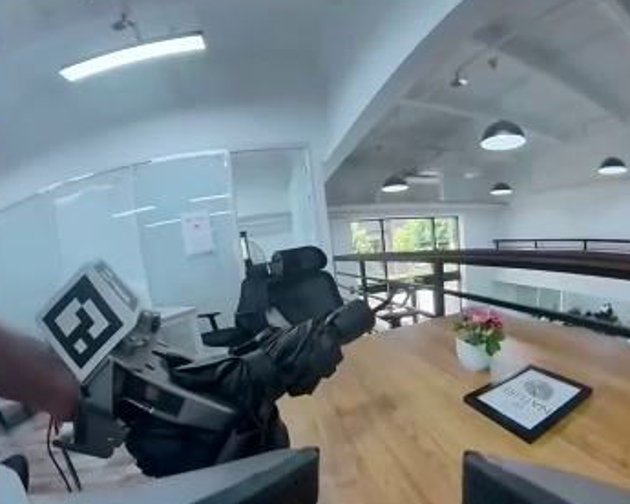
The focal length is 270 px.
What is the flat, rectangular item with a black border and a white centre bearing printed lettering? It is a framed print.
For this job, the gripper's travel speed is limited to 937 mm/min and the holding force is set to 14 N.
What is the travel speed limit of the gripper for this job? The travel speed limit is 937 mm/min.
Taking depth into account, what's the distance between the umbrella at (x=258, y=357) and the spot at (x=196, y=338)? 2.50 metres
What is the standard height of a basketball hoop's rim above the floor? 10 feet (about 3.05 metres)
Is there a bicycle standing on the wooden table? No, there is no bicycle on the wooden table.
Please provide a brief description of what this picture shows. The picture shows a bright office area with a wooden table, a black office chair, glass partitions, hanging lamps, and a gripper device bearing a black-and-white marker beside a folded black umbrella.
